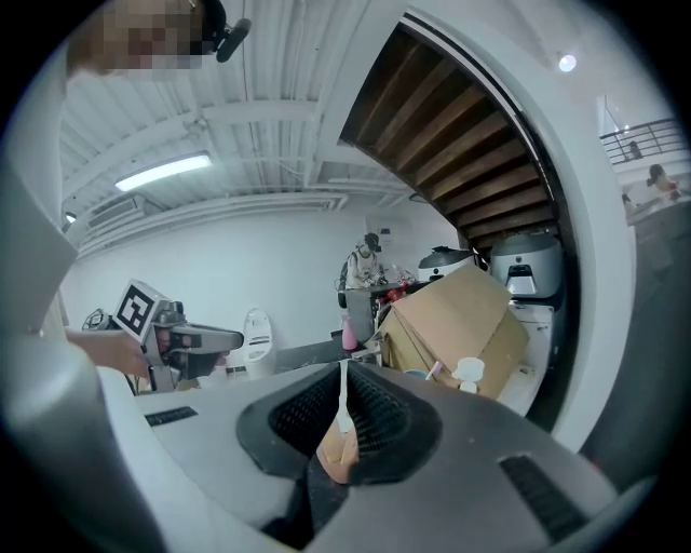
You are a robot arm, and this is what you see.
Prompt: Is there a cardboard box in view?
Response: Yes, there is a brown cardboard box in view.

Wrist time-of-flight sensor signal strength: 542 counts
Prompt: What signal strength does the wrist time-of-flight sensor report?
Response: 542 counts

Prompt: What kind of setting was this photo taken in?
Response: An indoor workshop-like room

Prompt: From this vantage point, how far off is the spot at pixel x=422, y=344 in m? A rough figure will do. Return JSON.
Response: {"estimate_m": 0.4}

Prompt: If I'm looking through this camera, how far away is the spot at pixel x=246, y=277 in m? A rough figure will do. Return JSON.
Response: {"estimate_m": 2.3}

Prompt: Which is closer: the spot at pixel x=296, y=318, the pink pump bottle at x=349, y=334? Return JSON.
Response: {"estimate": "pink pump bottle at x=349, y=334"}

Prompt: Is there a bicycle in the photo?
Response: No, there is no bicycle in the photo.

